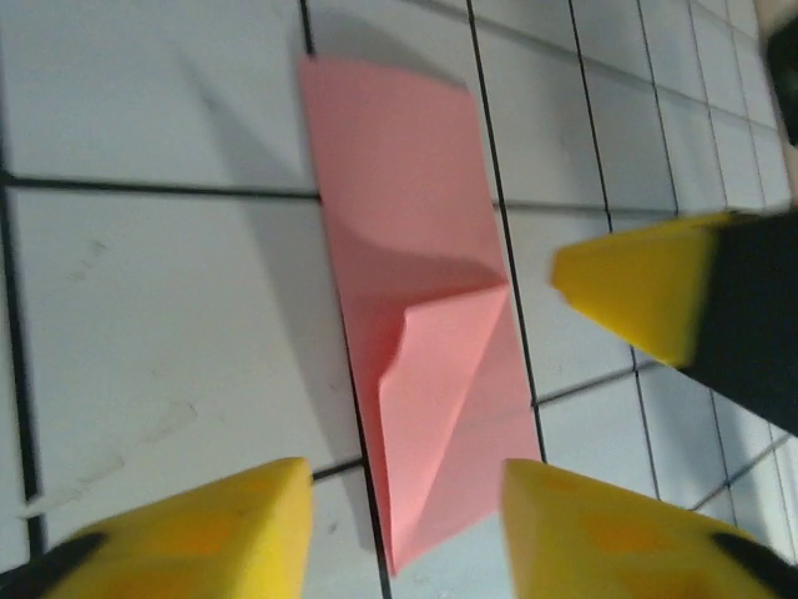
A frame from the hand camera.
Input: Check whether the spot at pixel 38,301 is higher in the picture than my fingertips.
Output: yes
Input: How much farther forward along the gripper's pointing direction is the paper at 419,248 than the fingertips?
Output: approx. 13.1 cm
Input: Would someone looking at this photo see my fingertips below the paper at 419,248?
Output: yes
